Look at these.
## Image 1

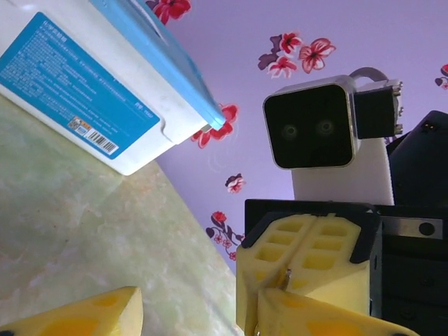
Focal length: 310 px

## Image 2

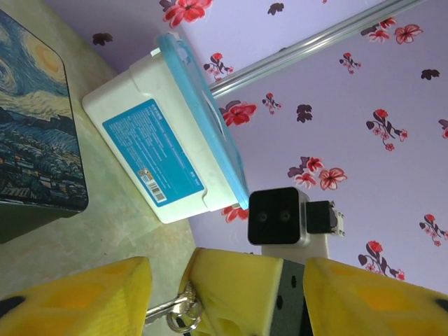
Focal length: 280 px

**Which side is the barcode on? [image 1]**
left

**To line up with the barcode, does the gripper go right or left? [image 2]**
left

